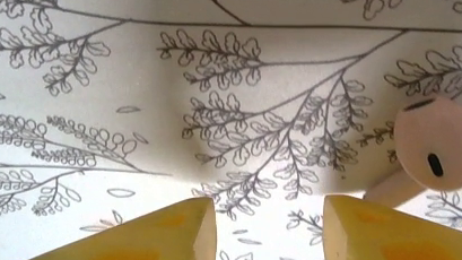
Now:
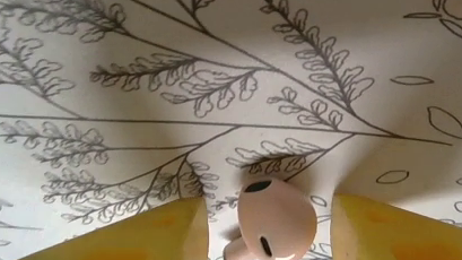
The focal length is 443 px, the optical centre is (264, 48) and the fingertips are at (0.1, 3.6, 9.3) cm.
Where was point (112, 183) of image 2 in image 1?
[257, 111]
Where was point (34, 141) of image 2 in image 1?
[189, 56]
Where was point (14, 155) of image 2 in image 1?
[165, 75]
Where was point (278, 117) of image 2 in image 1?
[451, 17]
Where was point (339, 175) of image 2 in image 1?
out of view
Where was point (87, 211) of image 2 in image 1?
[223, 150]
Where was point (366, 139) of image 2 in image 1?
out of view
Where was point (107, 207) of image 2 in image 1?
[245, 144]
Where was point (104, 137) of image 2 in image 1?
[262, 49]
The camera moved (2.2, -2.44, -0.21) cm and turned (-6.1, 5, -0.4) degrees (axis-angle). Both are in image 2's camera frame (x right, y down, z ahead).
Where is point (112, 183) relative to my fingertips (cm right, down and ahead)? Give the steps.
Same point in image 1: (257, 111)
Lens distortion: small
Without the rotation = (257, 111) rotated by (6.1, -5, 0.4) degrees = (218, 63)
Disparity in y = 63 − 183 = -120 px
Pixels from centre = 63 − 48 = 15 px
Depth = (focal length × move down − pixels from centre × move ahead) ÷ disparity = (443 × (-2.44) − 15 × (-0.21)) ÷ (-120) = (-1080.92 − (-3.15)) ÷ (-120) = -1077.77 ÷ (-120) = 9.0 cm
Right of the camera = (x − centre x) × depth ÷ focal length = (112 − 264) × 9.0 ÷ 443 = -3.1 cm
Down from the camera = (y − centre y) × depth ÷ focal length = (183 − 48) × 9.0 ÷ 443 = 2.7 cm
Offset = (right, down, depth) − fingertips = (-3.1, 2.7, 9.0) − (0.1, 3.6, 9.3) = (-3.2, -0.9, -0.3) cm
Between the fingers? maybe
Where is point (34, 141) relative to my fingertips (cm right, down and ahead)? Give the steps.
Same point in image 1: (189, 56)
Lens distortion: small
Without the rotation = (189, 56) rotated by (6.1, -5, 0.4) degrees = (148, 8)
Disparity in y = 8 − 141 = -133 px
Pixels from centre = 8 − 48 = -40 px
Depth = (focal length × move down − pixels from centre × move ahead) ÷ disparity = (443 × (-2.44) − (-40) × (-0.21)) ÷ (-133) = (-1080.92 − 8.4) ÷ (-133) = -1089.32 ÷ (-133) = 8.2 cm
Right of the camera = (x − centre x) × depth ÷ focal length = (34 − 264) × 8.2 ÷ 443 = -4.3 cm
Down from the camera = (y − centre y) × depth ÷ focal length = (141 − 48) × 8.2 ÷ 443 = 1.7 cm
Offset = (right, down, depth) − fingertips = (-4.3, 1.7, 8.2) − (0.1, 3.6, 9.3) = (-4.4, -1.9, -1.1) cm
Between the fingers? no
